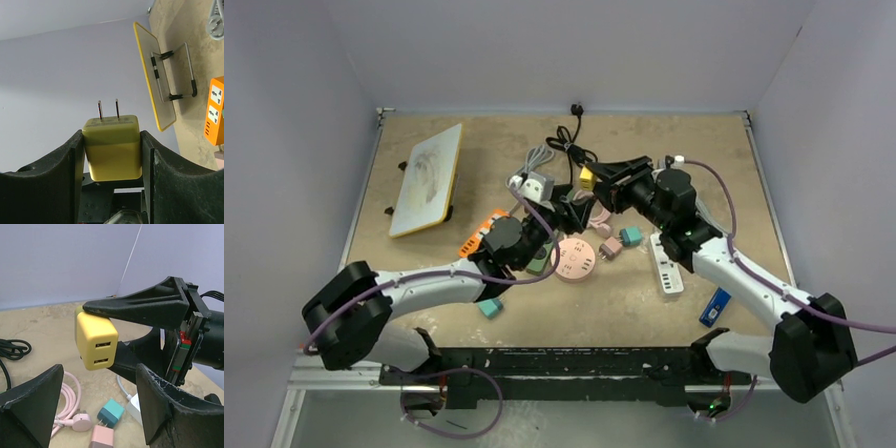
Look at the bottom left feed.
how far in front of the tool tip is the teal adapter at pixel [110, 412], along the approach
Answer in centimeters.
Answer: 5.5cm
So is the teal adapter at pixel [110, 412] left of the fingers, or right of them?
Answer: Right
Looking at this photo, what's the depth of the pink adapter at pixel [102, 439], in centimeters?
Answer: 32.5cm
